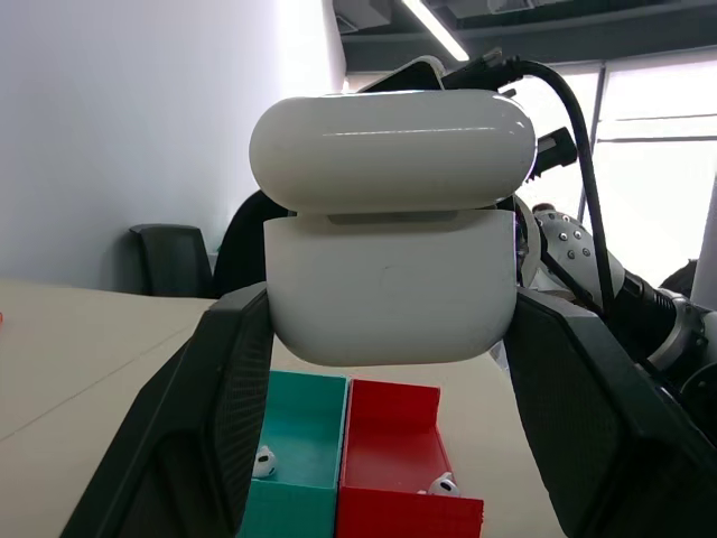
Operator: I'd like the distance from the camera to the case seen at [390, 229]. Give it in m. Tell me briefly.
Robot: 0.087m or so.
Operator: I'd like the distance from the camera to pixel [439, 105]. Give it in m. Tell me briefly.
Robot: 0.075m or so.
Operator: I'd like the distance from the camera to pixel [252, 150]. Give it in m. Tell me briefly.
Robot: 0.077m or so.
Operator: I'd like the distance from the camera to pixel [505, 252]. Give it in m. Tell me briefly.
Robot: 0.086m or so.
